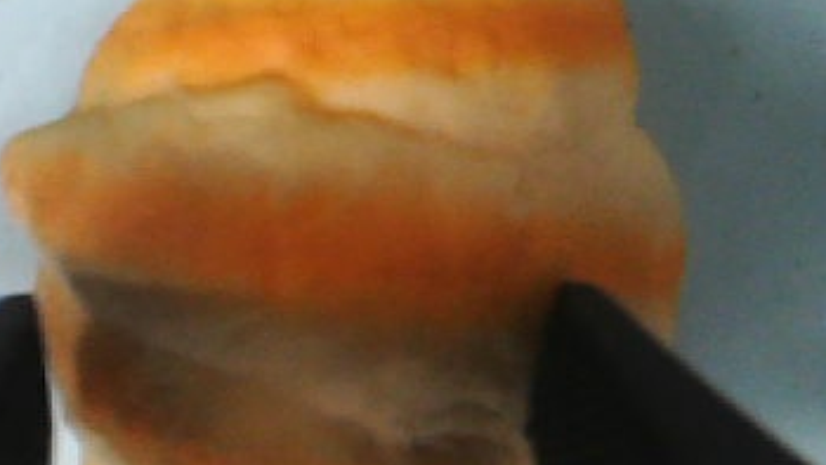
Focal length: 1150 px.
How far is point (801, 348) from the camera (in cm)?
17.4
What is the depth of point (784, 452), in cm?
8.4
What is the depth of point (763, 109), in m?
0.170
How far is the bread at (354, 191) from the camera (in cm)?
13.1
